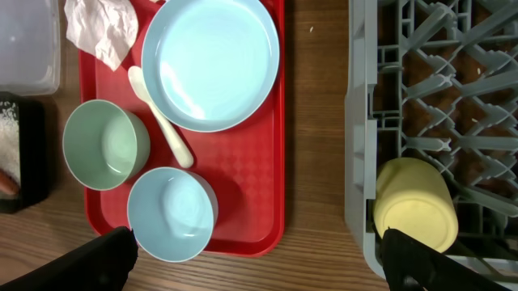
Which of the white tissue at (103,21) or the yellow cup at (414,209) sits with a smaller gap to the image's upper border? The white tissue.
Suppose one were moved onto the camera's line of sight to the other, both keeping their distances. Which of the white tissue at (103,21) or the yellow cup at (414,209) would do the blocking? The yellow cup.
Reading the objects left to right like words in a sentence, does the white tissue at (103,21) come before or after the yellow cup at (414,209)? Before.
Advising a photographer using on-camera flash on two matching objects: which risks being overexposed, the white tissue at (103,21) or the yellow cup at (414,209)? The yellow cup.
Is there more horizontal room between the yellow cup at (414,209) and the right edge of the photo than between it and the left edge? No.
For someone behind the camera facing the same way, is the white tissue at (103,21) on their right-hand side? No.
